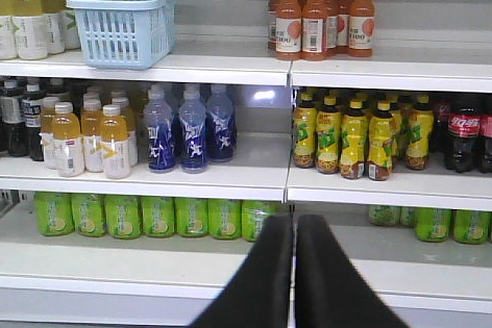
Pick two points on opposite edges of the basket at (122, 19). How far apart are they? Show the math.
Physical span ≈ 23.8 cm
Edge pixels: (75, 18), (173, 22)
Span in the image = √((173 - 75)² + (22 - 18)²) = 98 px
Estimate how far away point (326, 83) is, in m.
1.166
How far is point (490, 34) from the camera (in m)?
1.439
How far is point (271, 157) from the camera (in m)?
1.438
